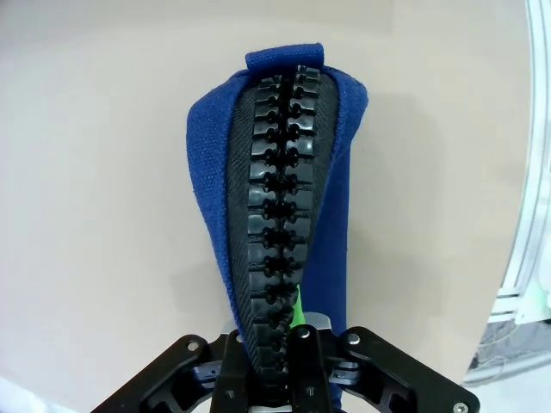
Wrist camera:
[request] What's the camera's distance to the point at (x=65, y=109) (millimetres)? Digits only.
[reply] 186
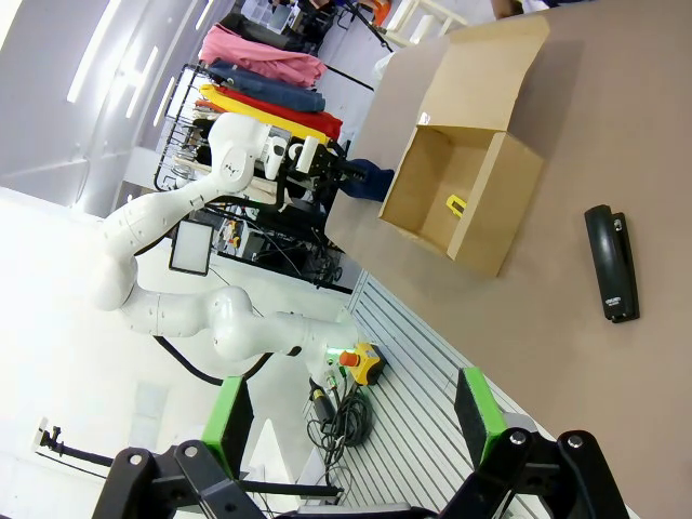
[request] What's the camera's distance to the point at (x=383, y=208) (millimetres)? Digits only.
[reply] 685
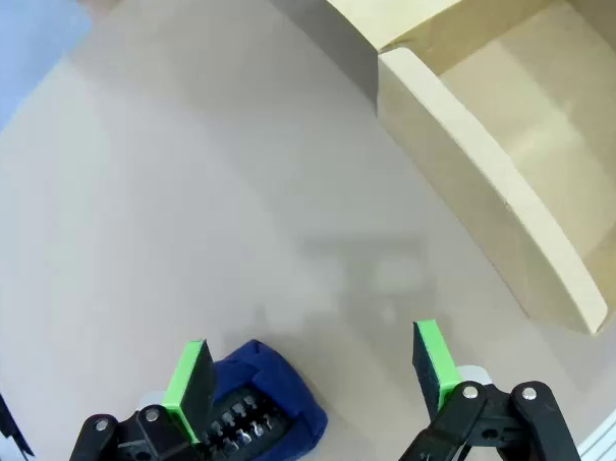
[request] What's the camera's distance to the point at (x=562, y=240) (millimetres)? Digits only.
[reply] 154
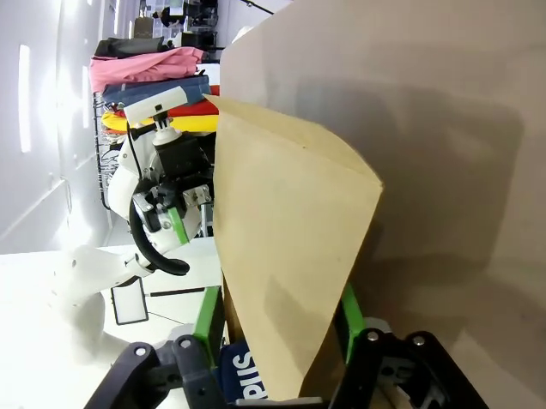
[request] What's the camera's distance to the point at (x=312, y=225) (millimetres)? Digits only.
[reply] 134
